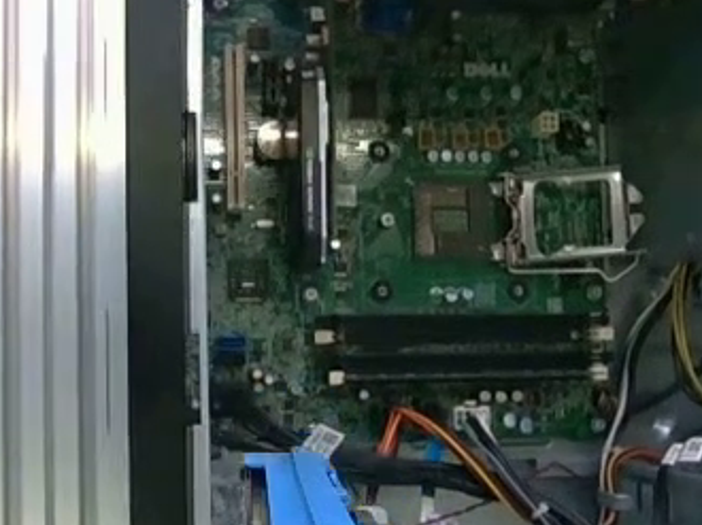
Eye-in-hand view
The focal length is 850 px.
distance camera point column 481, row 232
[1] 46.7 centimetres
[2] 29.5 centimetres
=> [1] 46.7 centimetres
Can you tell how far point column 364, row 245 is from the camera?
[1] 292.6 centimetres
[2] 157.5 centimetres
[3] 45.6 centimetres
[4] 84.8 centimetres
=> [3] 45.6 centimetres
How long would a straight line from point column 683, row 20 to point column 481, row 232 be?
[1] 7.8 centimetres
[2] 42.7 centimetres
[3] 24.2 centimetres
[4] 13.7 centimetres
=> [4] 13.7 centimetres
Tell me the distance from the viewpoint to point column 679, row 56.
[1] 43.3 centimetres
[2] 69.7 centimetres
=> [1] 43.3 centimetres
